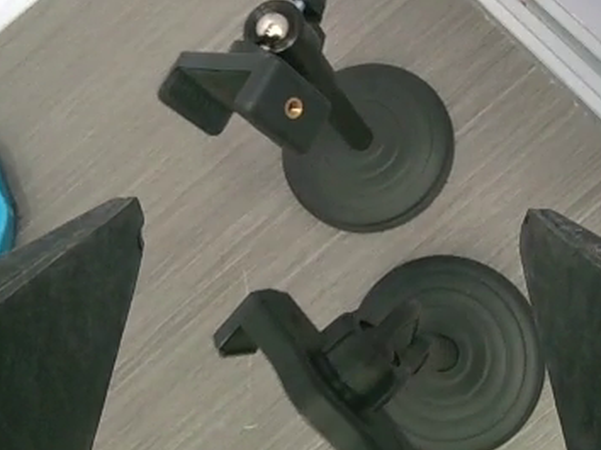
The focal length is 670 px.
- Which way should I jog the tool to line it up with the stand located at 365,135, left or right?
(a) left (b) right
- (b)
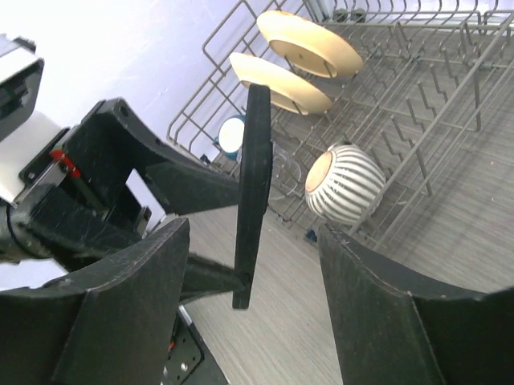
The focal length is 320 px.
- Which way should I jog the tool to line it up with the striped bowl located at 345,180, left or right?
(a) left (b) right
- (b)
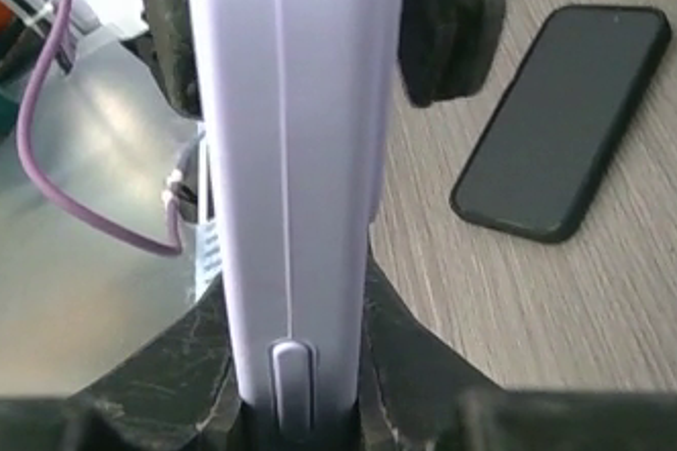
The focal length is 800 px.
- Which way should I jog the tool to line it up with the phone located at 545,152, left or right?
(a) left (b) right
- (b)
